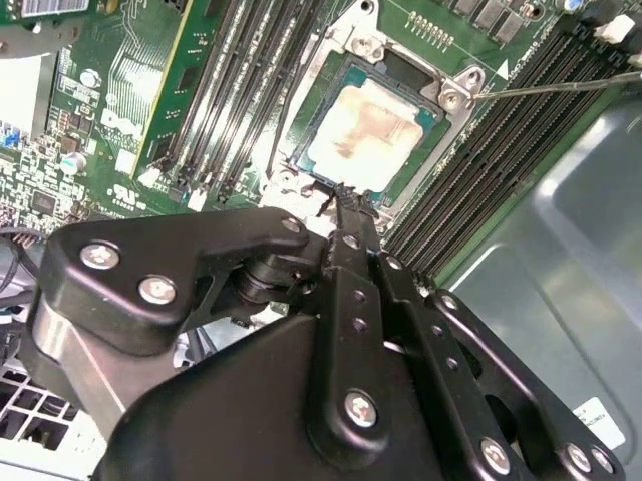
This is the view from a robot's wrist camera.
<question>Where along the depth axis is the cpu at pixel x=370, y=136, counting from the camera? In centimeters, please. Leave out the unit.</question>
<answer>18.1</answer>
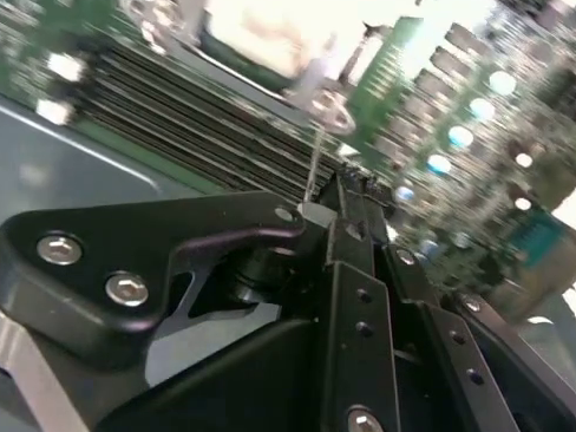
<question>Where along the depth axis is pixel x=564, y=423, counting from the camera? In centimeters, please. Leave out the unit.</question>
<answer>8.4</answer>
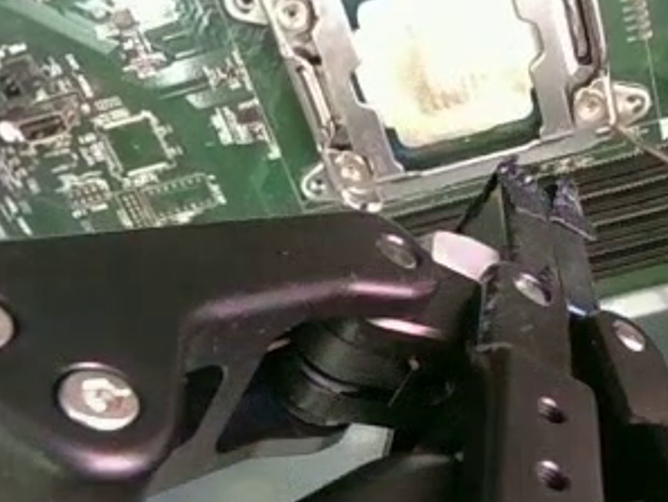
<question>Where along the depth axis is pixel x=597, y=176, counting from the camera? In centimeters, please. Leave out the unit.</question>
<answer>25.1</answer>
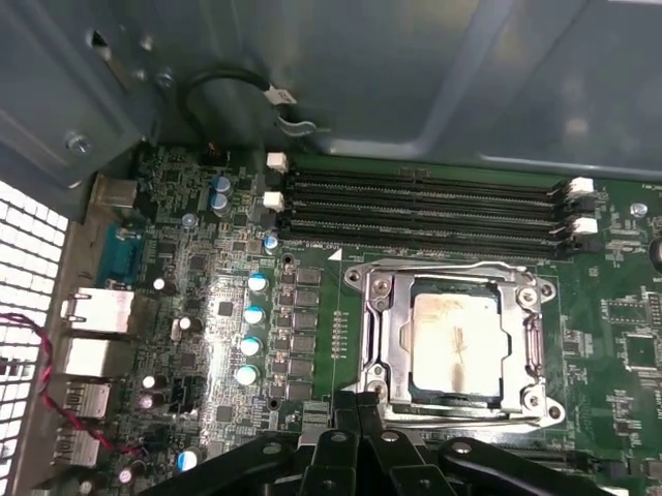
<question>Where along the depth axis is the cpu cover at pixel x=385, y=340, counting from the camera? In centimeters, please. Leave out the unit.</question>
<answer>18.4</answer>
